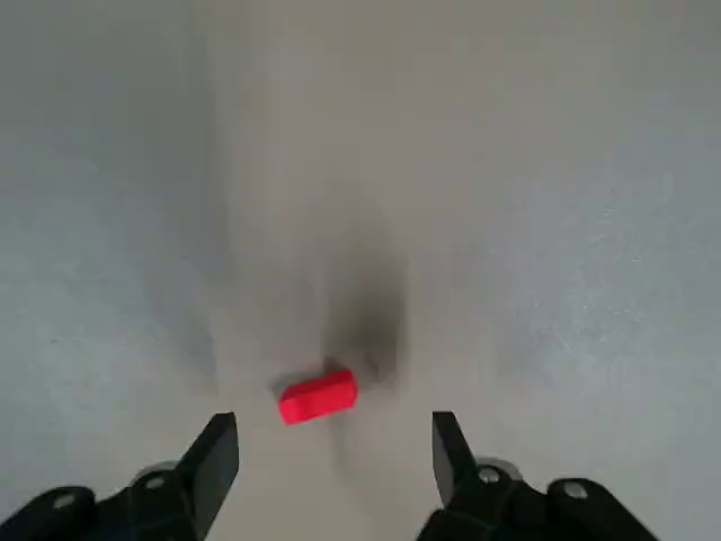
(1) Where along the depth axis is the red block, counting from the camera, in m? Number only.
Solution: 0.177
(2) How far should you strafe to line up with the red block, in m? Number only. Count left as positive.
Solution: 0.006
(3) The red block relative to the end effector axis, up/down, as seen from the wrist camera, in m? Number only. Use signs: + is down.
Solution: -0.002
